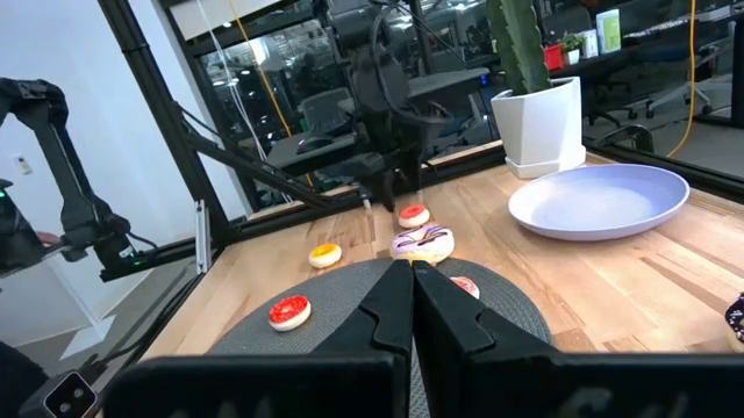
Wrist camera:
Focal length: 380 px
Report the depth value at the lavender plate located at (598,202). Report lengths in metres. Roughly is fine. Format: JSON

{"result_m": 0.49}

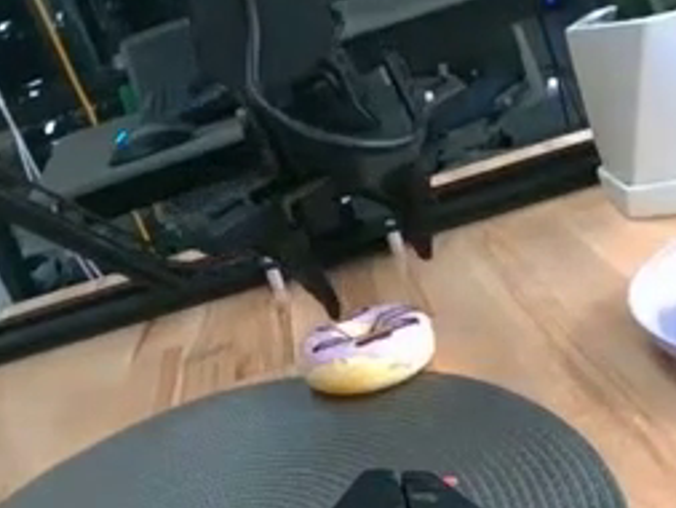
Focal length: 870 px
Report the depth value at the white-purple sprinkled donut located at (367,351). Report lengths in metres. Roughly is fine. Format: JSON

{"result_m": 0.49}

